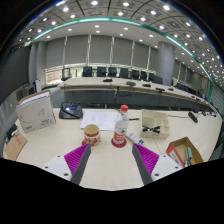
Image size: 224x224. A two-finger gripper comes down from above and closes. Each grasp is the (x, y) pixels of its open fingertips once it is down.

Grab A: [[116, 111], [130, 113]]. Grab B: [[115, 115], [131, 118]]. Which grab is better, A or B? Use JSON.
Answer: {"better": "A", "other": "misses"}

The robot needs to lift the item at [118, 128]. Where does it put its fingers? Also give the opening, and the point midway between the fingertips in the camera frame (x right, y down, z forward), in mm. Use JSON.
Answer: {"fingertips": [[116, 112], [130, 114]], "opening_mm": 66, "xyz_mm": [48, 8, 380]}

